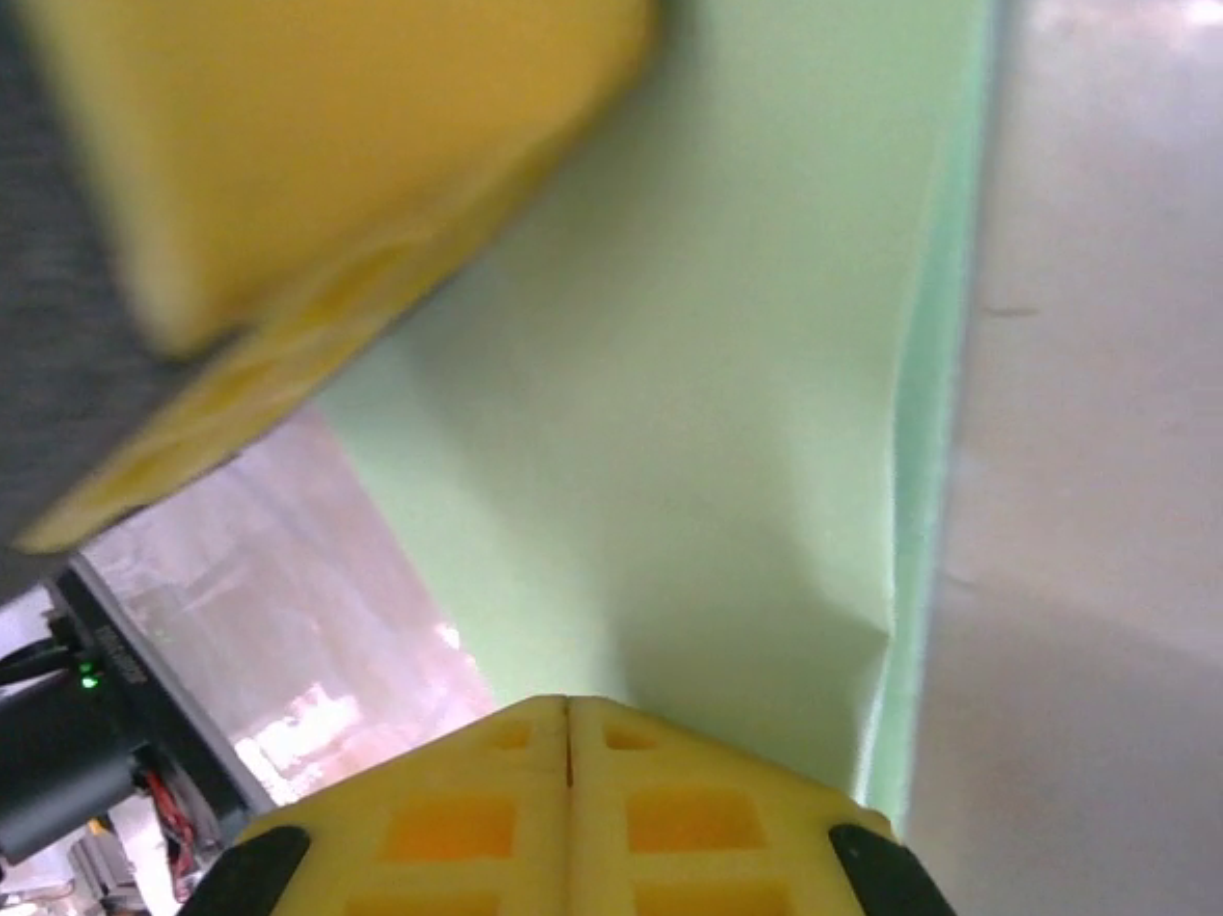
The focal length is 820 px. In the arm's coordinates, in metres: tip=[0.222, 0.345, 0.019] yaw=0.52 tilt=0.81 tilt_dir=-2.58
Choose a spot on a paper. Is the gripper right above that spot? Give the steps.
Paper: pixel (725, 383)
Going straight down, the gripper lands at: (615, 700)
Error right in the image ≈ 0.011 m
Error up in the image ≈ 0.046 m
Image right, in the arm's axes = (cos(yaw), sin(yaw)) = (cos(0.52), sin(0.52)) = (0.868, 0.497)
Image up, in the arm's axes = (-sin(yaw), cos(yaw)) = (-0.497, 0.868)
Move = error right · image right + error up · image up = 0.011 · (0.868, 0.497) + 0.046 · (-0.497, 0.868) = (-0.013, 0.045) m
Goal = tip + move = (0.222, 0.345) + (-0.013, 0.045) = (0.209, 0.390) m
Length of the move = √((-0.013)² + 0.045²) = 0.047 m
Lined up (within 0.02 m)? 0.047 ≥ 0.02, so no
